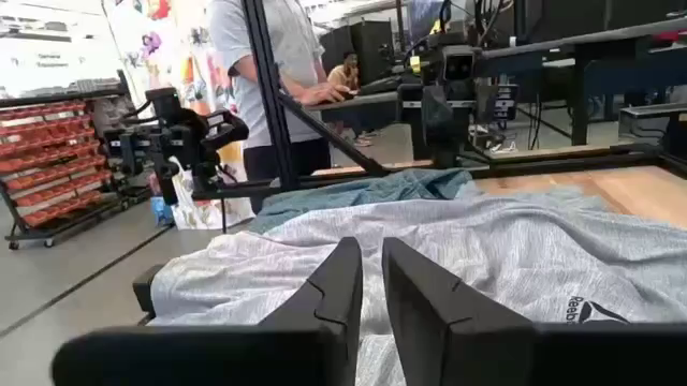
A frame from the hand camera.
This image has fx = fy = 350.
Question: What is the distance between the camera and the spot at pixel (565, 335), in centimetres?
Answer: 3.5 centimetres.

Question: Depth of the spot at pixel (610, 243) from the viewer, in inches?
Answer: 14.8 inches.

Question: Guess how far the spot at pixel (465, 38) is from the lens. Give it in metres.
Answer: 0.597 metres.

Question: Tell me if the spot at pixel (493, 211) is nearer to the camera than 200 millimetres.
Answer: No.

